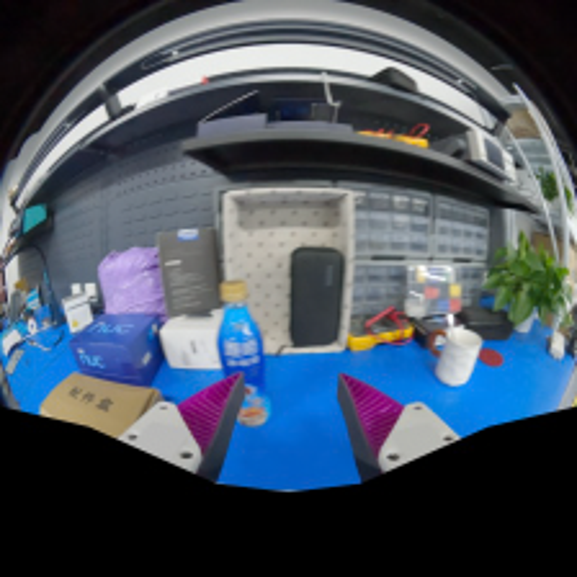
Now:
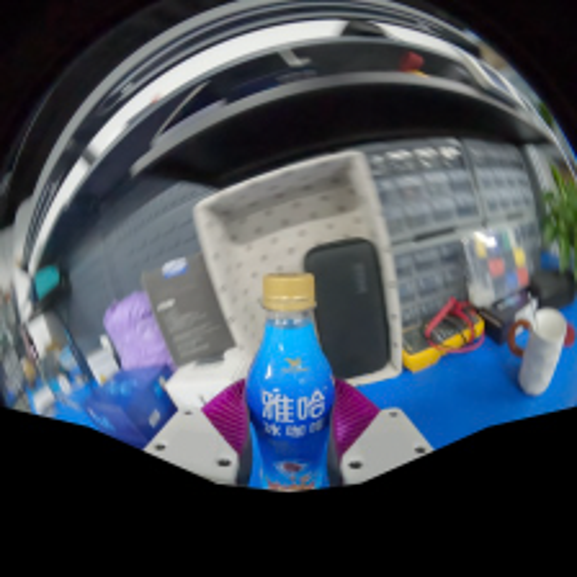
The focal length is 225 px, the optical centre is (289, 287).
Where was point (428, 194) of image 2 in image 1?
[392, 229]
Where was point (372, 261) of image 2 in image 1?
[339, 266]
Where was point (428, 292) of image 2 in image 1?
[373, 298]
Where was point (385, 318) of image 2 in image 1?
[338, 308]
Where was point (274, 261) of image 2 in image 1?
[267, 249]
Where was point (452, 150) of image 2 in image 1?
[422, 201]
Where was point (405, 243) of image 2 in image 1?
[364, 259]
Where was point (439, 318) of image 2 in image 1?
[378, 317]
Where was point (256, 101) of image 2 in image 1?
[297, 134]
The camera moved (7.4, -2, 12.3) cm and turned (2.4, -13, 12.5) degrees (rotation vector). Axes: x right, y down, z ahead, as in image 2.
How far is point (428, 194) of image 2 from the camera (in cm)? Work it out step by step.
Match in image 1: (392, 229)
Lens distortion: too large to triangulate
Depth by eye ≈ 32.5 cm
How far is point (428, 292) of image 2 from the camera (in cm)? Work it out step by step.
Match in image 1: (373, 298)
Lens distortion: too large to triangulate
Depth by eye ≈ 37.3 cm
